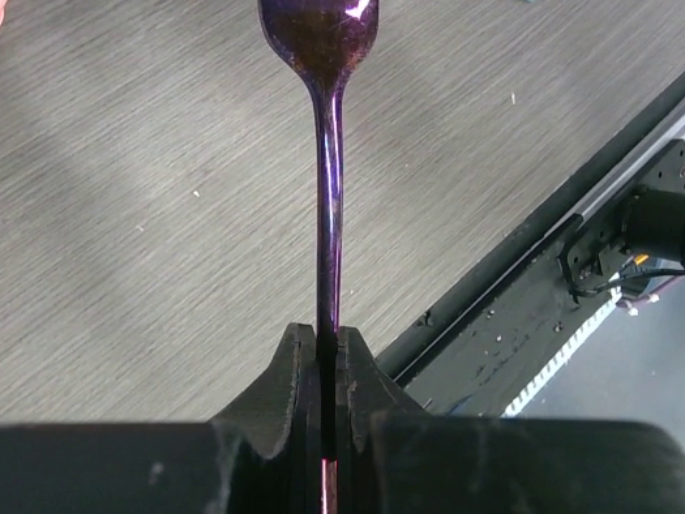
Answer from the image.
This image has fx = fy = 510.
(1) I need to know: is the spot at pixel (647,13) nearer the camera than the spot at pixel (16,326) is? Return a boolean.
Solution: False
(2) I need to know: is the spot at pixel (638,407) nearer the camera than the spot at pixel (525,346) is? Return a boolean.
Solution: False
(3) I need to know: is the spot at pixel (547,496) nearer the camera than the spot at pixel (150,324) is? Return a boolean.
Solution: True
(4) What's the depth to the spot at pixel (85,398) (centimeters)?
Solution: 26.8 centimetres.
